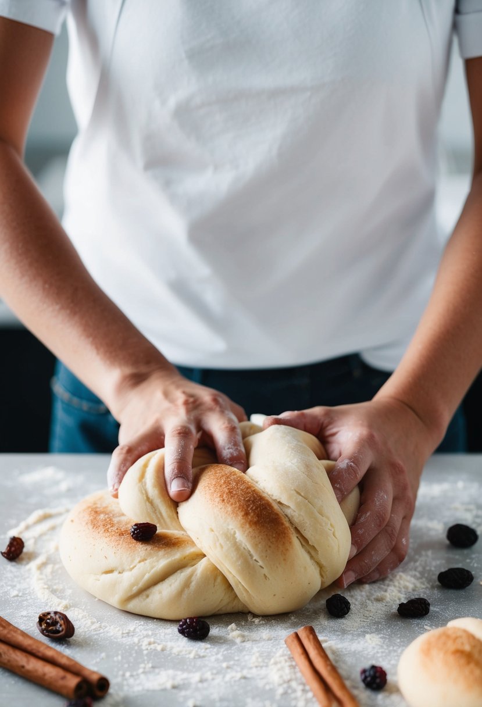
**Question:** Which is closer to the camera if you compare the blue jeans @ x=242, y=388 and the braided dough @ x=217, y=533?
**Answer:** The braided dough

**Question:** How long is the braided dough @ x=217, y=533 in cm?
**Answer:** About 22.9 centimeters

